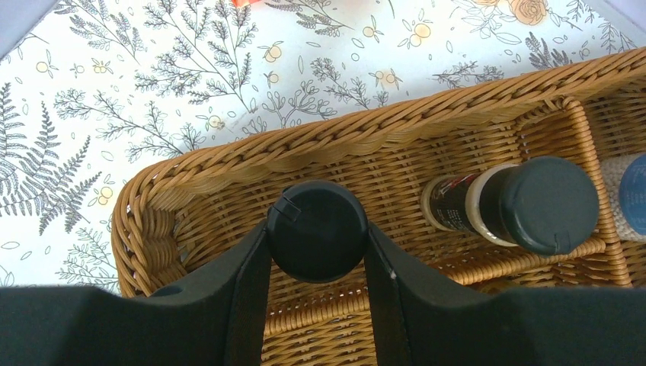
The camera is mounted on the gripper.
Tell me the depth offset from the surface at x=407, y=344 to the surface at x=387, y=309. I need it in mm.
22 mm
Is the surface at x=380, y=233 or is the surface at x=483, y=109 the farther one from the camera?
The surface at x=483, y=109
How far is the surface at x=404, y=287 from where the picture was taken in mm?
79 mm
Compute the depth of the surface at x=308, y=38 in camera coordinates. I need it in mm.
249 mm
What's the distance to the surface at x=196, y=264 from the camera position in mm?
228 mm
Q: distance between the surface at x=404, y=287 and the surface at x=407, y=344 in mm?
13 mm
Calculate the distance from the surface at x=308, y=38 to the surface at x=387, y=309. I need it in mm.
216 mm
